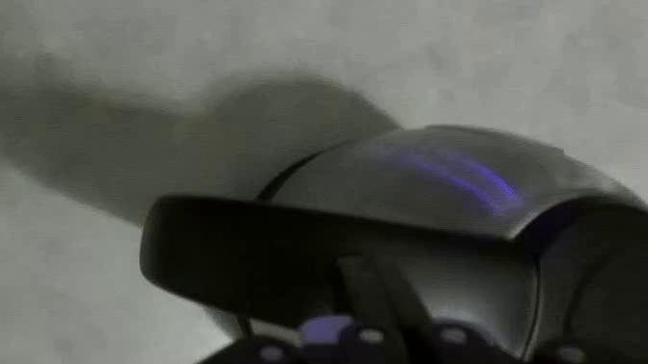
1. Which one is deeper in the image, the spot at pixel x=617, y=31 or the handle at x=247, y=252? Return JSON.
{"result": "spot at pixel x=617, y=31"}
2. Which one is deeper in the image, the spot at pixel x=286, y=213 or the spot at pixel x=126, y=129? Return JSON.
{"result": "spot at pixel x=126, y=129"}
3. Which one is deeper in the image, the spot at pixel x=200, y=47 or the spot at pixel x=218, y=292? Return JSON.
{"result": "spot at pixel x=200, y=47"}
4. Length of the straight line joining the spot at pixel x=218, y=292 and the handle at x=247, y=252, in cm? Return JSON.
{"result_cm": 1.5}
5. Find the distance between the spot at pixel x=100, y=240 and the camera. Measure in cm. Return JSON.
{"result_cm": 39.6}
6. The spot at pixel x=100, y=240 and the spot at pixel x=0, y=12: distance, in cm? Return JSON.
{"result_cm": 14.1}
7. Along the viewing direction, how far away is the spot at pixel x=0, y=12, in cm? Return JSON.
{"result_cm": 39.0}
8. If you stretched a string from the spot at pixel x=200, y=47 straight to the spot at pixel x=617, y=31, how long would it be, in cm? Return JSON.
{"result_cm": 28.0}
